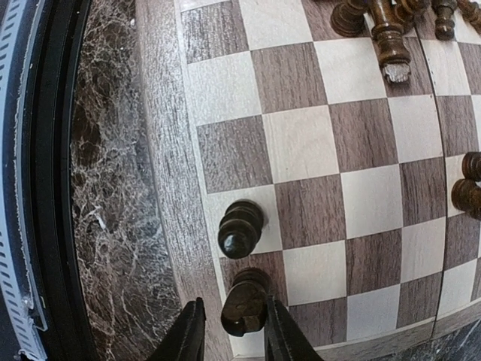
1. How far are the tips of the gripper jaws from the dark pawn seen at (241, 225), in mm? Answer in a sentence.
The distance separating the dark pawn seen at (241, 225) from the fingertips is 42 mm.
